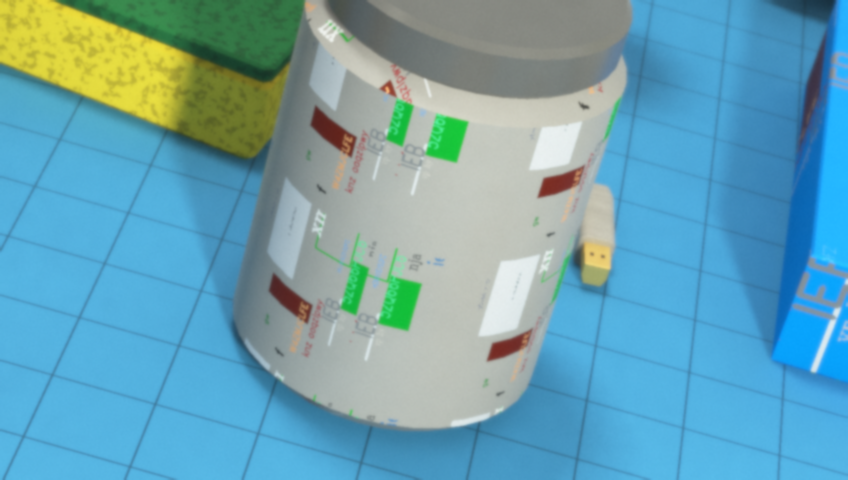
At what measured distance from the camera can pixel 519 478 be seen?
2.398 feet

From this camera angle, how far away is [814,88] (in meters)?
0.92

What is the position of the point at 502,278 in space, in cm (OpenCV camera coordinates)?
(2.1, 1.0, 70.7)

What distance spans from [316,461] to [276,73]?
149 mm

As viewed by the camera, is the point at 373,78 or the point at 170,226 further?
the point at 170,226

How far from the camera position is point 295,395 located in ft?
2.42

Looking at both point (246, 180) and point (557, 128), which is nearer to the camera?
point (557, 128)

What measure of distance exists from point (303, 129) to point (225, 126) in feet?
0.42

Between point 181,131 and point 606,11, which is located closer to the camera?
point 606,11

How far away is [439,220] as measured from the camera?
691 mm

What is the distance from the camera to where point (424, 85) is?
676mm

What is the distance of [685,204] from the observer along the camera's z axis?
87.3cm

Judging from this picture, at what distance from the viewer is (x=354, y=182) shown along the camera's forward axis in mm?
693

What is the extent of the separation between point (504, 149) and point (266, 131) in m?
0.17

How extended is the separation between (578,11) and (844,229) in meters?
0.15

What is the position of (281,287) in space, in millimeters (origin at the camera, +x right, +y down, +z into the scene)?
(-38, 13, 722)

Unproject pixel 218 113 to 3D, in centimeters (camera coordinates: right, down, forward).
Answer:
(-6.3, -3.9, 82.4)

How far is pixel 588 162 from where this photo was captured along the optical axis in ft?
2.31

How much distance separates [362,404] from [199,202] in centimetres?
11.1

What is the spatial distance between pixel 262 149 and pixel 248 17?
0.04m

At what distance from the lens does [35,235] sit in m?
0.77
